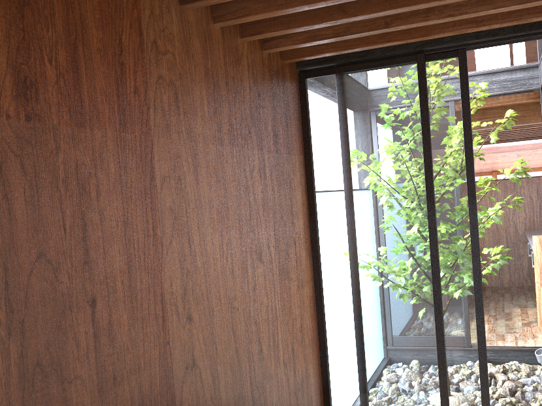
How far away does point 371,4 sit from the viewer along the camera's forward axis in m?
2.59

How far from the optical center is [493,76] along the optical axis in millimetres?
5110

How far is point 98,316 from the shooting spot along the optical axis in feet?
5.62

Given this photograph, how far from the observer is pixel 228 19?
2550 millimetres

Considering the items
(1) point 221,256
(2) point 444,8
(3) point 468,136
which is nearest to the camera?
(1) point 221,256

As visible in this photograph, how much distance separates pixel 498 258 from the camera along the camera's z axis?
3.82m

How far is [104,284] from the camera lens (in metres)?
1.75

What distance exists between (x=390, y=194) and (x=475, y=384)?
3.99 feet

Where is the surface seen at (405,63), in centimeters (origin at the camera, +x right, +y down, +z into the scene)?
(78, -81, 337)

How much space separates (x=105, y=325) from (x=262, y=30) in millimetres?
1650

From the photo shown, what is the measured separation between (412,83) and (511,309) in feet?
14.4

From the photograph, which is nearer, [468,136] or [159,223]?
[159,223]

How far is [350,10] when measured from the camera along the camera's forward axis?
2628mm

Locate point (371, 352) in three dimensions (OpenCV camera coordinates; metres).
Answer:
(0.61, 0.92, 3.50)

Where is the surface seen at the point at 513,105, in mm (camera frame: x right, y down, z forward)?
(2616, -1053, 6210)

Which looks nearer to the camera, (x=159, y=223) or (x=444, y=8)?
(x=159, y=223)

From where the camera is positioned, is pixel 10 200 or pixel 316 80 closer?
pixel 10 200

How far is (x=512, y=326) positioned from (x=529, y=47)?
2801mm

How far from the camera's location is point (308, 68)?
3594mm

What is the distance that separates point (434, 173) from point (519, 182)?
0.71 meters

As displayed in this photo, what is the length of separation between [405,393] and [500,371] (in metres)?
1.80

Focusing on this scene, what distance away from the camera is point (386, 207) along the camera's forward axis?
11.3 ft

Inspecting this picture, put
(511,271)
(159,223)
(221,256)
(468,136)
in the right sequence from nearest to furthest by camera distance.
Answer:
1. (159,223)
2. (221,256)
3. (468,136)
4. (511,271)
